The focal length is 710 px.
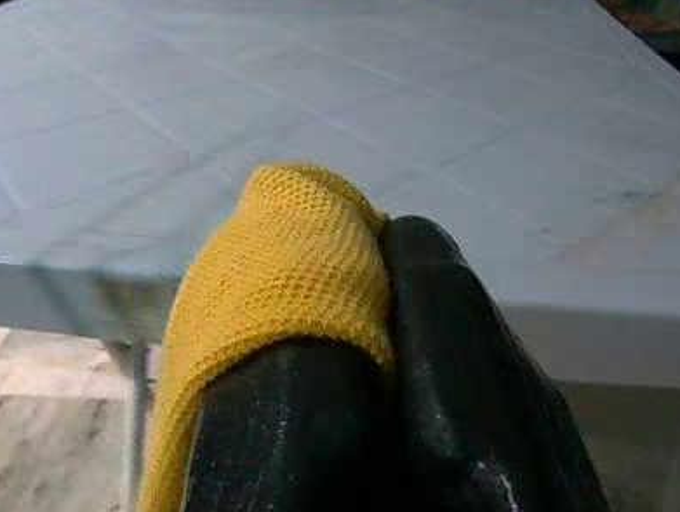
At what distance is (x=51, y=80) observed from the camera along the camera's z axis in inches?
22.30

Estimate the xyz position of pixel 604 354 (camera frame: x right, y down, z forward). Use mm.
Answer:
(116, 43, 318)

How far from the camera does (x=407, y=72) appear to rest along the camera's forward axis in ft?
2.025

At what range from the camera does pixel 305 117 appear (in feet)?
1.657

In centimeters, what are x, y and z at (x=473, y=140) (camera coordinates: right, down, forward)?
(8.9, -7.7, 47.4)

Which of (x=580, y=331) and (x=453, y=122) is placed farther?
(x=453, y=122)

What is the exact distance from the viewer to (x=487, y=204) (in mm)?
387

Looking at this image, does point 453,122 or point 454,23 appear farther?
point 454,23

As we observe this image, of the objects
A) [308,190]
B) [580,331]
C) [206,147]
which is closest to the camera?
[308,190]

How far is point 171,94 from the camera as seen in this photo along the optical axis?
0.542 meters

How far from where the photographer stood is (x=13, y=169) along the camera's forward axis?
0.409 metres

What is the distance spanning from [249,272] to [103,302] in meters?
0.273

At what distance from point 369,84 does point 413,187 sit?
0.207m

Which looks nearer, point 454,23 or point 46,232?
point 46,232

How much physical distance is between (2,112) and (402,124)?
291 mm

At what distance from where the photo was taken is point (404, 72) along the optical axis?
617 millimetres

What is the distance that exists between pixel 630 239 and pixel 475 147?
0.133 m

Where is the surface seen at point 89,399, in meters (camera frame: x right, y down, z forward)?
(-0.463, 0.265, 1.285)

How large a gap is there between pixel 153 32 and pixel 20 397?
2.716 feet

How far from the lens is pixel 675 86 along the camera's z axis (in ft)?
1.950

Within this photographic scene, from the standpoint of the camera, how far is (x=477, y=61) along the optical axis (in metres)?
0.657

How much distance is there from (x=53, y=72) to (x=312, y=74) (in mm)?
225

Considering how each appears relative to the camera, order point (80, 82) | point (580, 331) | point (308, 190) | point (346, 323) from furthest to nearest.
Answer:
point (80, 82)
point (580, 331)
point (308, 190)
point (346, 323)
